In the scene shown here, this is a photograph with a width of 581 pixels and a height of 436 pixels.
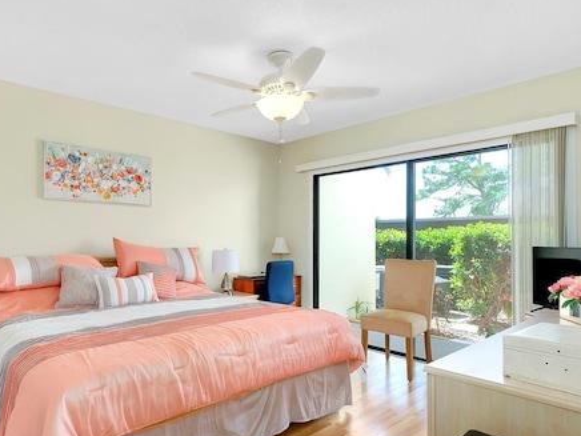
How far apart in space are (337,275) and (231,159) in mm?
2021

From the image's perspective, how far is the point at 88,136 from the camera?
3438mm

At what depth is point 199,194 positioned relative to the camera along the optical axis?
4337mm

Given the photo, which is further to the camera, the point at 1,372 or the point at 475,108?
the point at 475,108

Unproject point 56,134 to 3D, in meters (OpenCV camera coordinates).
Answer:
(-2.10, -0.75, 3.23)

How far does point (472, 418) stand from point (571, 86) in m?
2.95

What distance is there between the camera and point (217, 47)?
259 cm

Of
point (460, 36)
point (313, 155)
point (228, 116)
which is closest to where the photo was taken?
point (460, 36)

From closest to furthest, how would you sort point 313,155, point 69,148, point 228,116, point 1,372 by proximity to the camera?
1. point 1,372
2. point 69,148
3. point 228,116
4. point 313,155

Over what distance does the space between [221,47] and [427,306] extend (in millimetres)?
2735

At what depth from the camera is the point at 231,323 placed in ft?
7.07

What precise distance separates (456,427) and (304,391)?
1218mm

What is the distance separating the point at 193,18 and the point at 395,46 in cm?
135

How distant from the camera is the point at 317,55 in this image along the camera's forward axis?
2205 millimetres

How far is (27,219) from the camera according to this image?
3.01 meters

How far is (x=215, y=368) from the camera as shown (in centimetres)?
180

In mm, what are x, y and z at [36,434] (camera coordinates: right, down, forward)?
(-932, 793, 1247)

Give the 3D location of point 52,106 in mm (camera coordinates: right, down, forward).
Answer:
(-2114, -993, 3212)

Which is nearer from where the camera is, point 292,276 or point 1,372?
point 1,372

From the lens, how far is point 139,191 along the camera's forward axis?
3756 mm

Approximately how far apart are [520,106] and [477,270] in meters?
1.45

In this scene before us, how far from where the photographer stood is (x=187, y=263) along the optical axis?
12.0ft

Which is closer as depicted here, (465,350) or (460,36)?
(465,350)
